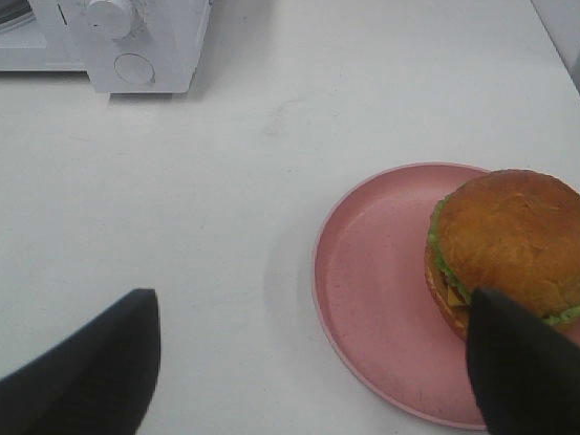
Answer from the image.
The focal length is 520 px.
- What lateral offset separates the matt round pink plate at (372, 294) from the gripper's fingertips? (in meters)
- 0.046 m right.
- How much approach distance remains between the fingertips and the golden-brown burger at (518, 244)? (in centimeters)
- That'd be 16.3 cm.
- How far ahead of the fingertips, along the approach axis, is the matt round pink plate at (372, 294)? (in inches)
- It's 8.9 in.
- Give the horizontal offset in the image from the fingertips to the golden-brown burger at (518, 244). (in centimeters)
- Looks like 11.8 cm right.
